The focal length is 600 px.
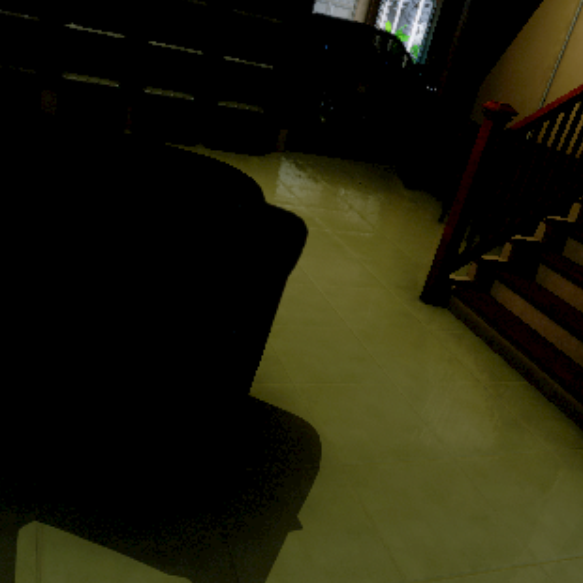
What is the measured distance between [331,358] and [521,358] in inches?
41.0

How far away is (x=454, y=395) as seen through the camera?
277 centimetres

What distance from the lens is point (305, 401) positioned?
8.06 feet

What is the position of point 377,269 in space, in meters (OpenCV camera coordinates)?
(0.57, -0.13, 4.05)

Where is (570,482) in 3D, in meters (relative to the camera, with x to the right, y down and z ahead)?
(1.10, 0.76, 2.37)

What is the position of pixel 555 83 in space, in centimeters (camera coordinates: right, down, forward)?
(241, -188, 565)

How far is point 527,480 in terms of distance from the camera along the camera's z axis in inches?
91.0

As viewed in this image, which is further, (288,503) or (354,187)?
(354,187)

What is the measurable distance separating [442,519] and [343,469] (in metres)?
0.37

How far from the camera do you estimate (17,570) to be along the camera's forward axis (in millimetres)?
1482

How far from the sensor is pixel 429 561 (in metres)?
1.82

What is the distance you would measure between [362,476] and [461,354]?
50.9 inches

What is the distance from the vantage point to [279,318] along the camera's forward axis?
308 cm

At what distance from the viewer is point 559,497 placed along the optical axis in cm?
226

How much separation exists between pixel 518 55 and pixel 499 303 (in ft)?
12.0

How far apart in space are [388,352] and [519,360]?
712mm

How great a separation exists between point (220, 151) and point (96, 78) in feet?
4.34

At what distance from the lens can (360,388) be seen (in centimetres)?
264

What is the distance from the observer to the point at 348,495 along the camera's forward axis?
2.01 meters

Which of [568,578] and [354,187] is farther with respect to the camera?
[354,187]
